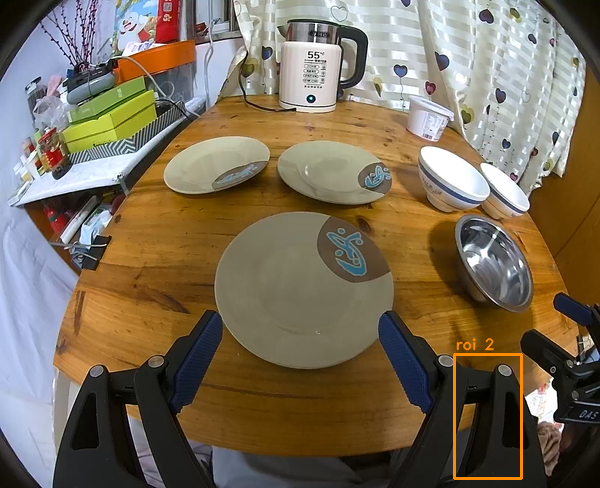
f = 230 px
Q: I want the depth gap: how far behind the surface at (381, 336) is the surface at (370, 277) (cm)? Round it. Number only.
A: 9
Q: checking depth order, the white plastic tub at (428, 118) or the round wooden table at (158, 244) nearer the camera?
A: round wooden table
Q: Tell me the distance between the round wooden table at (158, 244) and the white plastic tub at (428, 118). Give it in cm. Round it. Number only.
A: 56
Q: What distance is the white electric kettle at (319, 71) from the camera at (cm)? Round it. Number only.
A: 39
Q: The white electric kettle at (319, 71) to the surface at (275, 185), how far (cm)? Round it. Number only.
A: 34
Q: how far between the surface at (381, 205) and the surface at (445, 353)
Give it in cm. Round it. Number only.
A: 19
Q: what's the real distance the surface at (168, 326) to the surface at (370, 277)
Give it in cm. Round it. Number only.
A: 18
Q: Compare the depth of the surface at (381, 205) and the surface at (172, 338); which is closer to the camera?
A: surface at (172, 338)
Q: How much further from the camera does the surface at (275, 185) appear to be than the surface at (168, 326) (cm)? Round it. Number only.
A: 12
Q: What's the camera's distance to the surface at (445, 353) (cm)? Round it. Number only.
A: 16
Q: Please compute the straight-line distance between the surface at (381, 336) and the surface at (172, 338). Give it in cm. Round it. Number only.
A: 16
